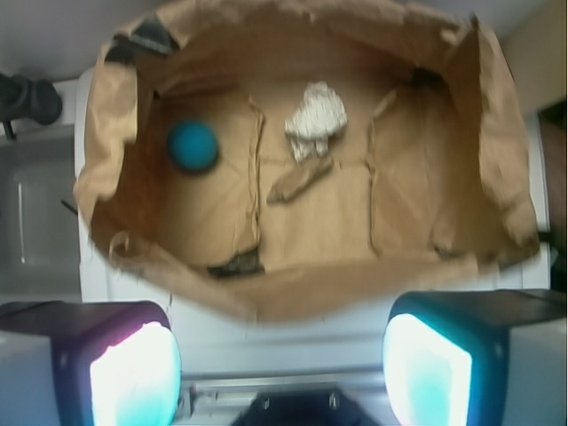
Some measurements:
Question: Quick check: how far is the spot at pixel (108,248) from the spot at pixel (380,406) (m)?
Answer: 0.265m

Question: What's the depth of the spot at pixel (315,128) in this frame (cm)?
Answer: 22.7cm

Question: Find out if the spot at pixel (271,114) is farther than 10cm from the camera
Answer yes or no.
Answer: Yes

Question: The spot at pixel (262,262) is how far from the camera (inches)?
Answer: 10.5in

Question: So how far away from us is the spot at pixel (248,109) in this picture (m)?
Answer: 0.267m

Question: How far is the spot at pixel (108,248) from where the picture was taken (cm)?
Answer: 13.3cm

